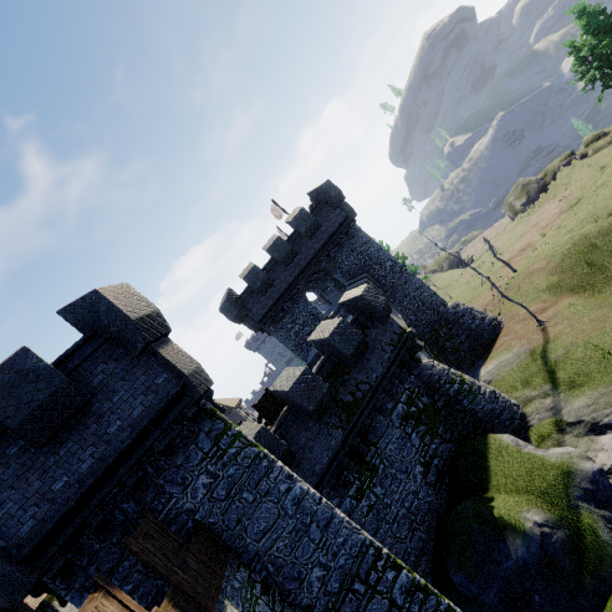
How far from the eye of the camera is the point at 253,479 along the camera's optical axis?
9998 millimetres

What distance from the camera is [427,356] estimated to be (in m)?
22.9

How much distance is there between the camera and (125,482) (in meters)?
8.72

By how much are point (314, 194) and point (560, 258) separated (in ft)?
56.5

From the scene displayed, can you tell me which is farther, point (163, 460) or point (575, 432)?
point (575, 432)

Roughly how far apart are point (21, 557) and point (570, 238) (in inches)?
1303

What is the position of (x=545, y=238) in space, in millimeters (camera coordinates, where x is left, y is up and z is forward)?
(-23749, 6623, 40398)

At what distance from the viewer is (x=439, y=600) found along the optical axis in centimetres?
1040

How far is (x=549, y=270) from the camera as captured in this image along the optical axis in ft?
90.1

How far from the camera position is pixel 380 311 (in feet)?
62.2

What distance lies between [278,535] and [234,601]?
6.50 feet

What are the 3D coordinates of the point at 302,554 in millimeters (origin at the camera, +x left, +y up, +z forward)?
(81, -6248, 9688)

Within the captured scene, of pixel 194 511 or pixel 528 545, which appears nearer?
pixel 194 511

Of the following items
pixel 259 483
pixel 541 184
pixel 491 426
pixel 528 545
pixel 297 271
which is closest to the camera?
pixel 259 483

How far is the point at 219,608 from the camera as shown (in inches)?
292

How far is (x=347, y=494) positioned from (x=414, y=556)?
12.2 feet

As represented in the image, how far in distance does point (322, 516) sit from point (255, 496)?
74.7 inches

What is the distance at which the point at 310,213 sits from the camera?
27.5m

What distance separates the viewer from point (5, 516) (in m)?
7.64

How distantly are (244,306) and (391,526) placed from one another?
16.6 meters

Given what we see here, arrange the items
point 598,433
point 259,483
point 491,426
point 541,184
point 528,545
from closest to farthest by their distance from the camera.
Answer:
point 259,483 → point 528,545 → point 598,433 → point 491,426 → point 541,184

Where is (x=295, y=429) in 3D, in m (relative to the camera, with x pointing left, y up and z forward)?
(0.43, -4.98, 15.69)

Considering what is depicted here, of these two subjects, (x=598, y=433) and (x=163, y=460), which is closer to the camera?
(x=163, y=460)
